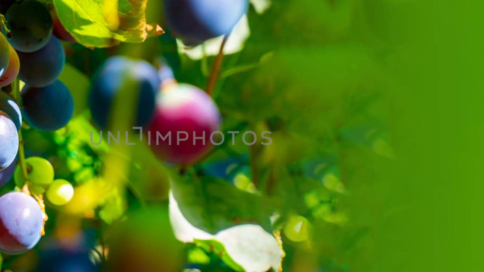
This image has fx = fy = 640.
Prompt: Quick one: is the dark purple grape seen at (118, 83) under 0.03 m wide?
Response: Yes.

